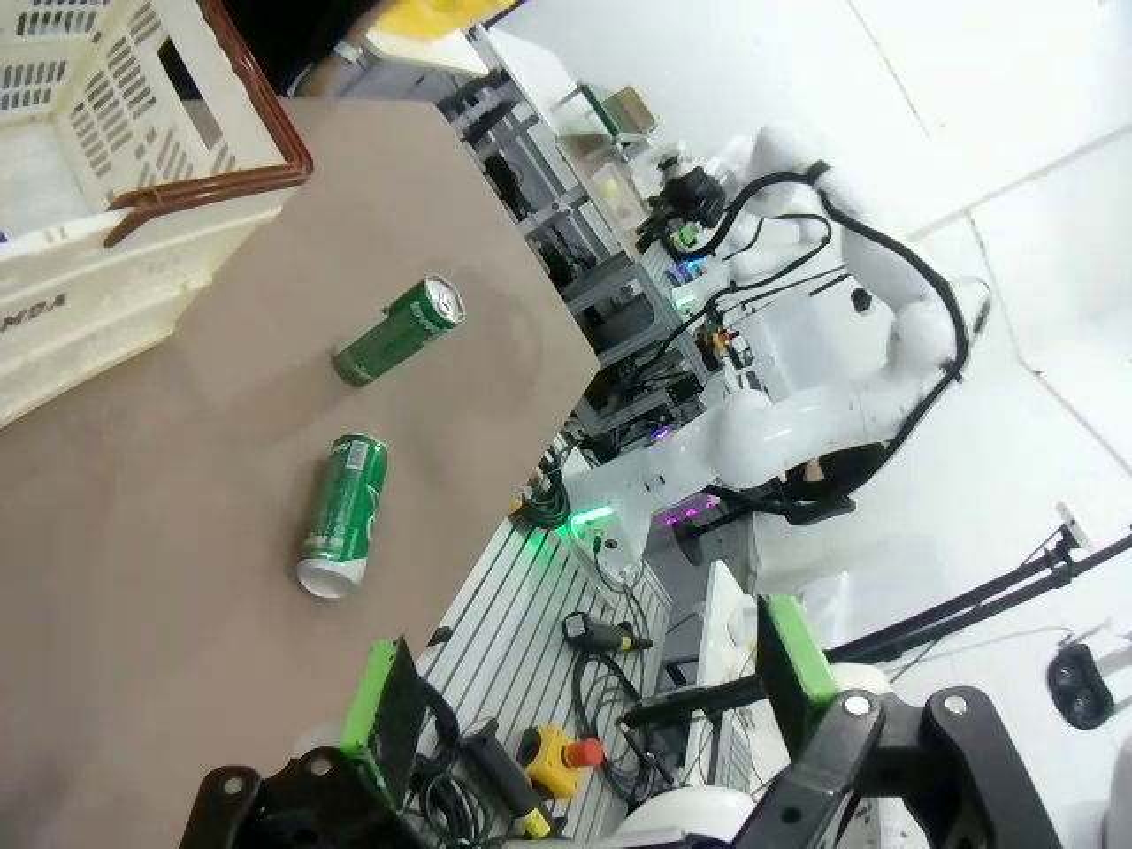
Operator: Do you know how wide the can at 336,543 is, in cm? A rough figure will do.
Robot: It measures about 5 cm.
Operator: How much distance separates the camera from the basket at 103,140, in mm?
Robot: It's about 395 mm away.
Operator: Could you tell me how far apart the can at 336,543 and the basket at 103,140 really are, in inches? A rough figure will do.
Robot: That's roughly 16 in.
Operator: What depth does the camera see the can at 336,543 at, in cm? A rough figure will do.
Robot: Roughly 50 cm.
